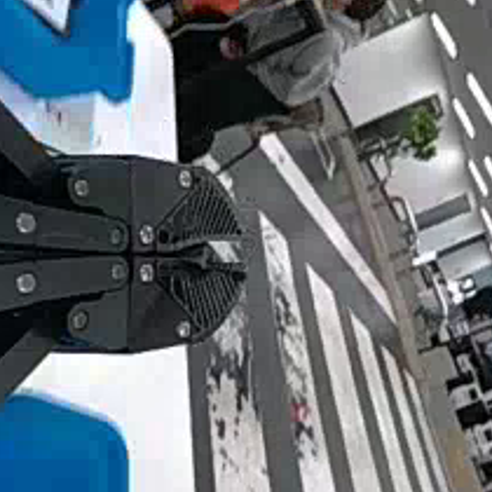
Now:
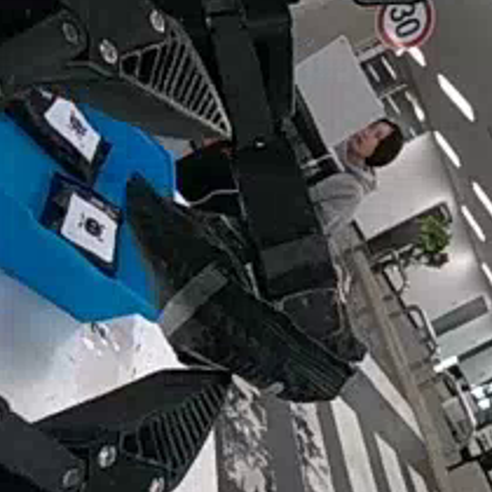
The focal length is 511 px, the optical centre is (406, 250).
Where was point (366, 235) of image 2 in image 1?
[354, 122]
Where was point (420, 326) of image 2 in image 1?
[402, 219]
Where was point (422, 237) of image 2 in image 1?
[411, 128]
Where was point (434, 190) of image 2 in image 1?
[427, 80]
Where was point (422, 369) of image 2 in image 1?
[401, 258]
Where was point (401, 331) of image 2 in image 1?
[383, 221]
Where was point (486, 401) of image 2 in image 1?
[460, 296]
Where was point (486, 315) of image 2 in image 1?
[468, 213]
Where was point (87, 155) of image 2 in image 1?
out of view
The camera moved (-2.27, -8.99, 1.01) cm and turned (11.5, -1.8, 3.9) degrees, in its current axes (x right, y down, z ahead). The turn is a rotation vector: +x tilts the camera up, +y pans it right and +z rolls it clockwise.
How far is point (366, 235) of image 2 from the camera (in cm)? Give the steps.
In image 1: (354, 122)
Lens distortion: small
With the camera's turn undone = (354, 122) rotated by (-11.5, 1.8, -3.9) degrees = (367, 230)
Parallax in y = 230 - 235 = -5 px, too small to triangulate
Depth ≈ 853.6 cm
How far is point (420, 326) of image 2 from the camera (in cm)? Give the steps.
In image 1: (402, 219)
Lens distortion: small
With the camera's turn undone = (402, 219) rotated by (-11.5, 1.8, -3.9) degrees = (420, 322)
Parallax in y = 322 - 326 = -4 px, too small to triangulate
Depth ≈ 834.7 cm
